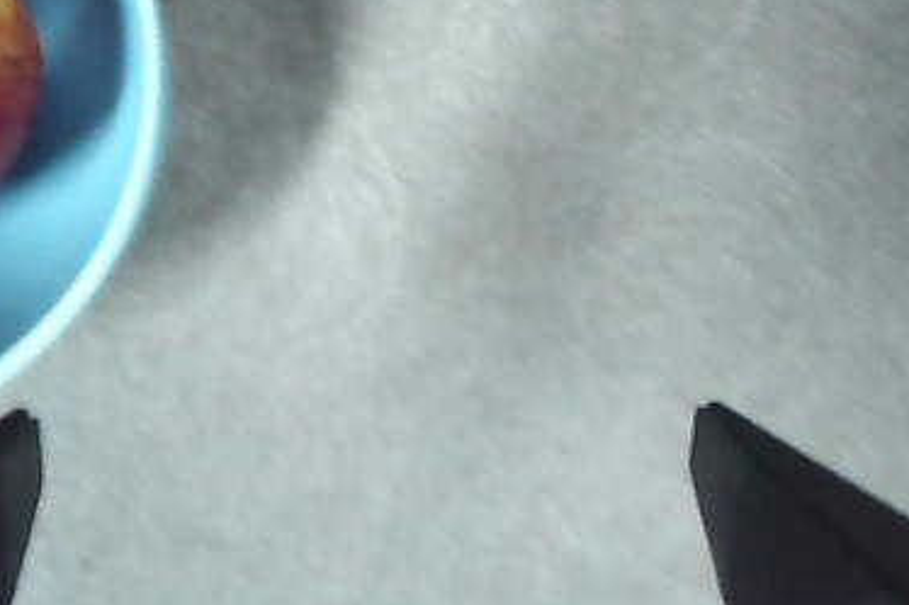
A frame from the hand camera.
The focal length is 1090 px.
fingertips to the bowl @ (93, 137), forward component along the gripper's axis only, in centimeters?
11.3 cm
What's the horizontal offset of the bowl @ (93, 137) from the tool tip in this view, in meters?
0.058 m to the left
